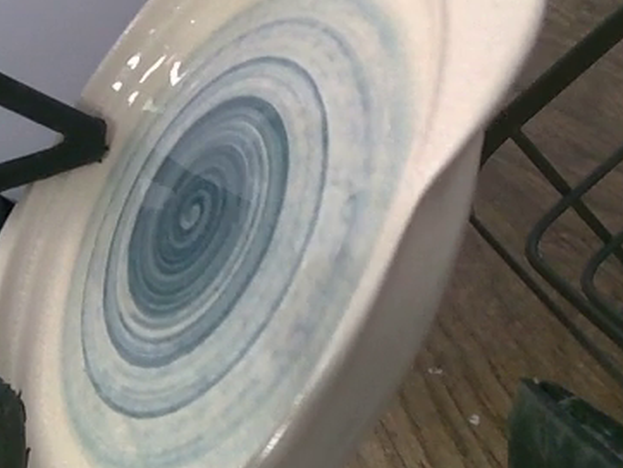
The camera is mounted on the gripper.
The cream plate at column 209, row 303 is located 6.8cm from the end effector's fingertips.
Seen from the camera, the dish rack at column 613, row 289 lies at a depth of 25.5cm.
Relative to the end effector, the dish rack falls on the right.
